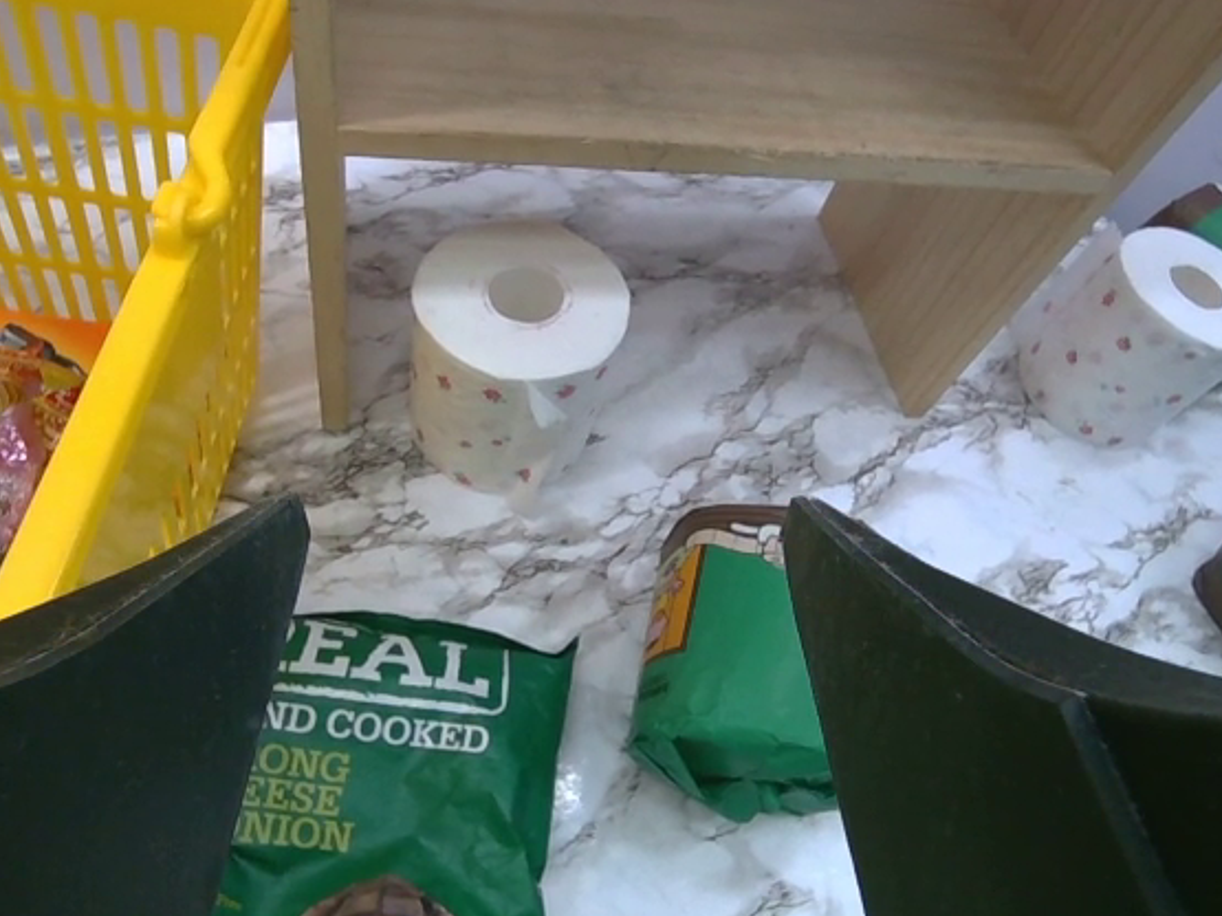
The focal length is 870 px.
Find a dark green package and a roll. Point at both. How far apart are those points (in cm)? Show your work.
Dark green package: pixel (727, 723), depth ≈ 34.8 cm
Roll: pixel (1172, 313), depth ≈ 53.3 cm
Gap across the image ≈ 36.3 cm
Depth gap = 53.3 − 34.8 = 18.5 cm
Total distance = √(gap across the image² + depth gap²) = √(36.3² + 18.5²) = 40.7 cm
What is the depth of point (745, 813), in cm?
38.6
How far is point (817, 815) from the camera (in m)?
0.430
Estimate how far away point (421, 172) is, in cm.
64.4
